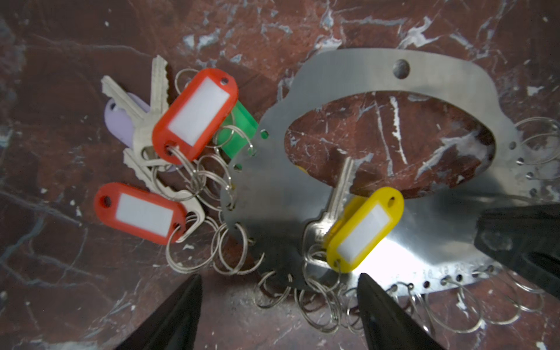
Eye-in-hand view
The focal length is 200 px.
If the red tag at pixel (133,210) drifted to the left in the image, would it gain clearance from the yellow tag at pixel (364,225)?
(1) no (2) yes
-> (2)
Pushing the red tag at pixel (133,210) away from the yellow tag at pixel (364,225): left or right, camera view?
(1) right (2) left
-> (2)
